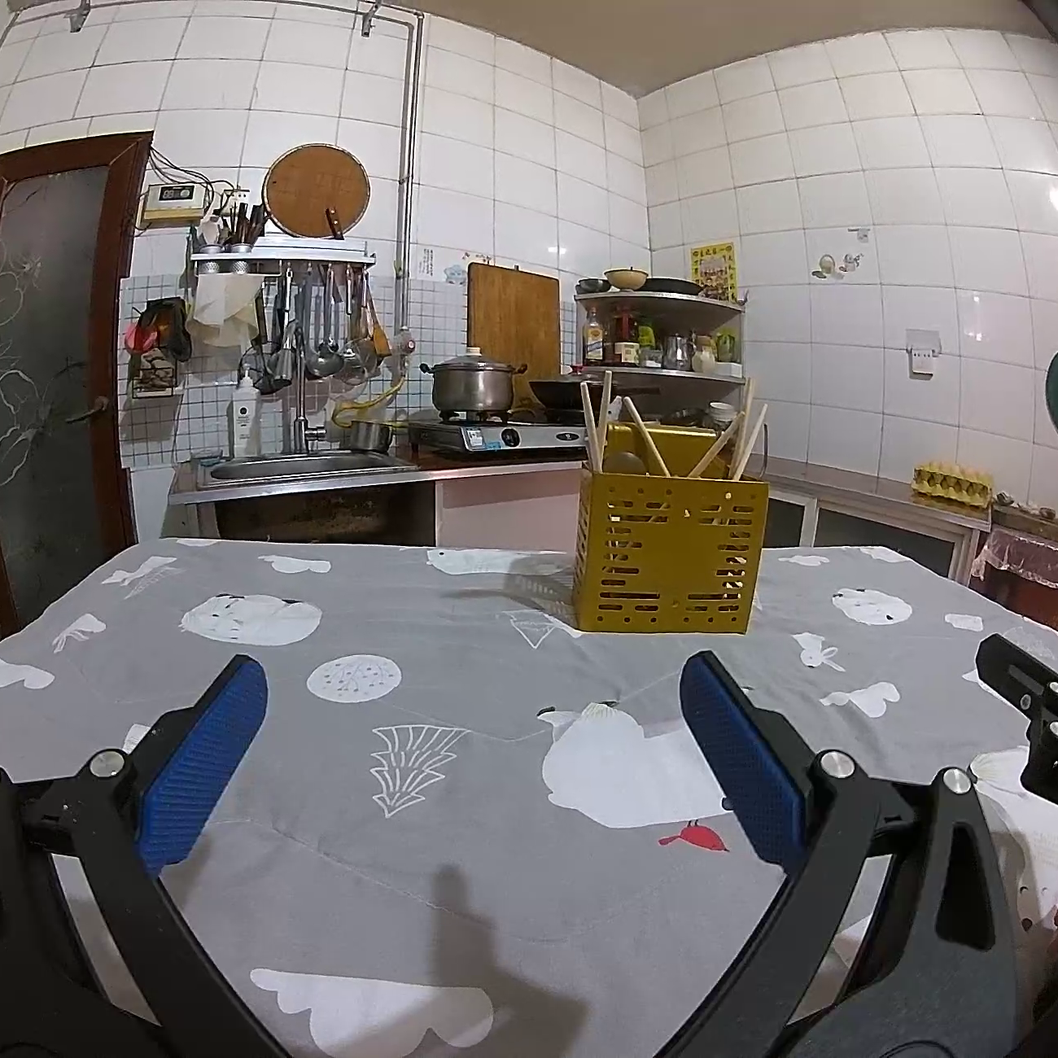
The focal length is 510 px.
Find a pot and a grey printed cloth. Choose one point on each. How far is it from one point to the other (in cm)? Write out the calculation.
Pot: at (468, 383), depth ≈ 142.2 cm
Grey printed cloth: at (472, 839), depth ≈ 18.8 cm
Difference in the image plane ≈ 53.1 cm
Depth difference = 142.2 - 18.8 = 123.4 cm
Distance = √(difference in the image plane² + depth difference²) = √(53.1² + 123.4²) = 134.3 cm
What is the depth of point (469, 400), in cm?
143.3
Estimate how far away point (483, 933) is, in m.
0.139
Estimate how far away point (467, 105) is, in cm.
155.9
